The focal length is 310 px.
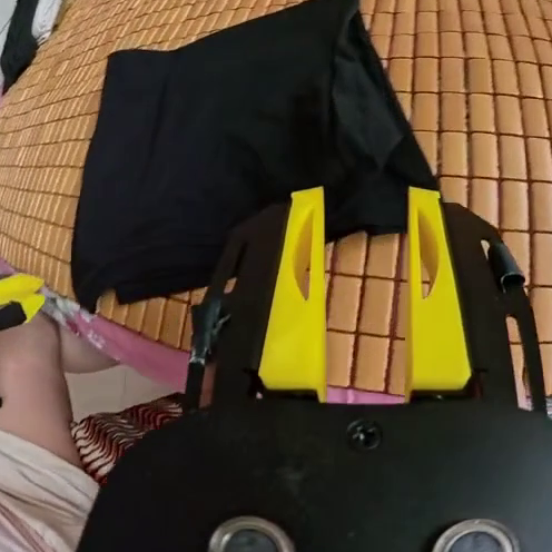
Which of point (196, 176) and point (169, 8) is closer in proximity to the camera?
point (196, 176)

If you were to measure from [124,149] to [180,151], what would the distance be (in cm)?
9.8

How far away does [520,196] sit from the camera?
0.182m

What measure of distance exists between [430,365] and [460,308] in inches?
0.68

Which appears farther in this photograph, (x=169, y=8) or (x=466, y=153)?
(x=169, y=8)

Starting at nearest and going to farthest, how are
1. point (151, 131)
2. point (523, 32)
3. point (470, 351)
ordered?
1. point (470, 351)
2. point (523, 32)
3. point (151, 131)

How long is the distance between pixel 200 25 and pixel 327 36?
223mm

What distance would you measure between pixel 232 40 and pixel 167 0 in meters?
0.257

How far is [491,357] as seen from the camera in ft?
0.191

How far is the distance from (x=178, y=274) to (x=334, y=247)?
0.147 m

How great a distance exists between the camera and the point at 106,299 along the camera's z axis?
0.337 m

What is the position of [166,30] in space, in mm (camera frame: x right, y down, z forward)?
(-202, -359, 388)

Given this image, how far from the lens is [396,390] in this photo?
214 mm

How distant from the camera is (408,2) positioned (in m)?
0.235

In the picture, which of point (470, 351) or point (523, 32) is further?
point (523, 32)

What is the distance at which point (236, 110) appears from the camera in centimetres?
29.3

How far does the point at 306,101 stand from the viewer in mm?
258

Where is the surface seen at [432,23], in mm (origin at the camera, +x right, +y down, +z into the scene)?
(149, -255, 219)

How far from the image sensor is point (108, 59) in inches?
15.60

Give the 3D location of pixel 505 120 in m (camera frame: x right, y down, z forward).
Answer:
(0.187, -0.123, 0.186)

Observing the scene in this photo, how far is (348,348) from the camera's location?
22.9 centimetres

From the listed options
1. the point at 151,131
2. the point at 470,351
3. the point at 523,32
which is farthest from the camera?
the point at 151,131

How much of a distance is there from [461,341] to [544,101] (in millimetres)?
272
